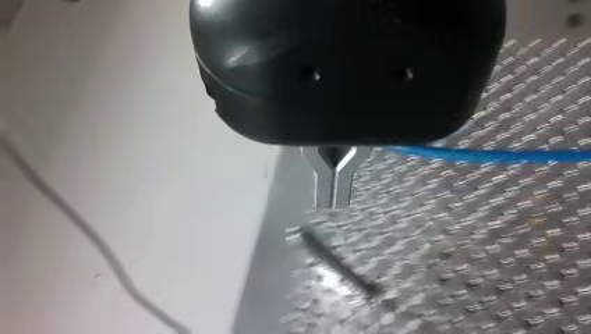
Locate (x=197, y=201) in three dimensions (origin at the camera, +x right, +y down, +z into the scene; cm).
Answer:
(-10.9, 2.2, 45.0)

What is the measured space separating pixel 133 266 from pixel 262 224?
0.492 feet

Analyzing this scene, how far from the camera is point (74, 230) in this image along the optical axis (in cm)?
49.6

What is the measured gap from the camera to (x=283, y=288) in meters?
0.374

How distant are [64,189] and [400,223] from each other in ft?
1.362

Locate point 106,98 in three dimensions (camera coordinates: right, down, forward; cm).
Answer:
(-26.0, -11.0, 57.1)

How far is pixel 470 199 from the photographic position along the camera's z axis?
0.348m

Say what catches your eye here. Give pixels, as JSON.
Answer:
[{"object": "cable", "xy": [488, 153]}]

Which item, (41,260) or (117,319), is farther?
(41,260)

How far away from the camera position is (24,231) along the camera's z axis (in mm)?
526

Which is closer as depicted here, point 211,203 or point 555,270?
point 555,270

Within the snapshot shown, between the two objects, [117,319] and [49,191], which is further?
[49,191]

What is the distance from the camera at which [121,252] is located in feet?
1.502

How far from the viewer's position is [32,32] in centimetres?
71.0

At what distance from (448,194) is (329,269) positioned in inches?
4.68

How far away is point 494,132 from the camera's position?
0.365 meters

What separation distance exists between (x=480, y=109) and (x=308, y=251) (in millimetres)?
198

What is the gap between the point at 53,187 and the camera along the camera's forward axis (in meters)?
0.538
